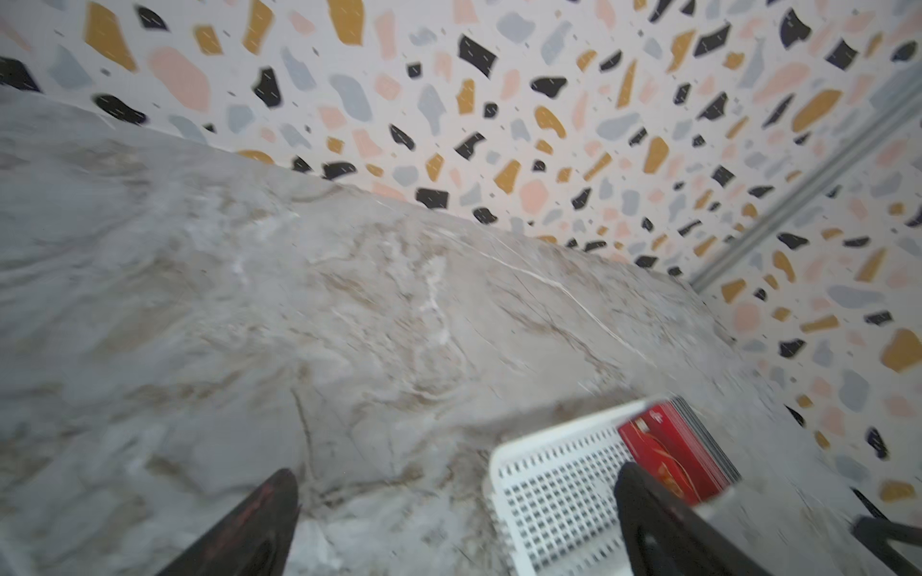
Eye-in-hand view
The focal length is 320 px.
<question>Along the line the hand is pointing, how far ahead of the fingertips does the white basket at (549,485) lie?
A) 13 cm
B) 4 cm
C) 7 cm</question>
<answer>A)</answer>
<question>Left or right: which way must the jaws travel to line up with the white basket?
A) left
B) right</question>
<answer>B)</answer>
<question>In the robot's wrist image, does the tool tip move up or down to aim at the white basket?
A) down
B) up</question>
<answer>A)</answer>
